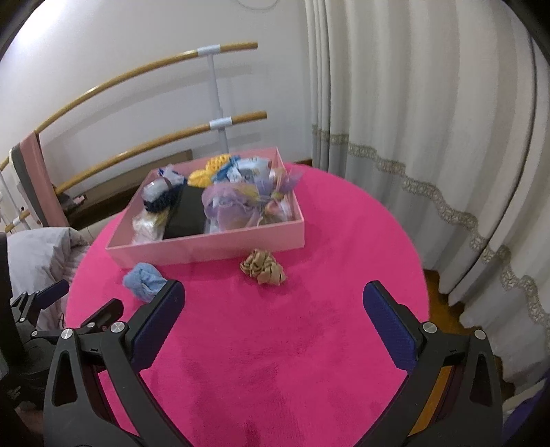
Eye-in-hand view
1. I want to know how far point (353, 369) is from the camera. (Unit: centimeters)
Approx. 15.4 cm.
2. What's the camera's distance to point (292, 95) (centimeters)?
Approx. 148.9 cm.
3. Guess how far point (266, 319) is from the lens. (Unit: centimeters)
Approx. 20.5 cm.
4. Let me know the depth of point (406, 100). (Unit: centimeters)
Approx. 75.9 cm.
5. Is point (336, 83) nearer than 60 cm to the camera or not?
No.
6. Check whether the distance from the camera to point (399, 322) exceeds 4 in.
No.
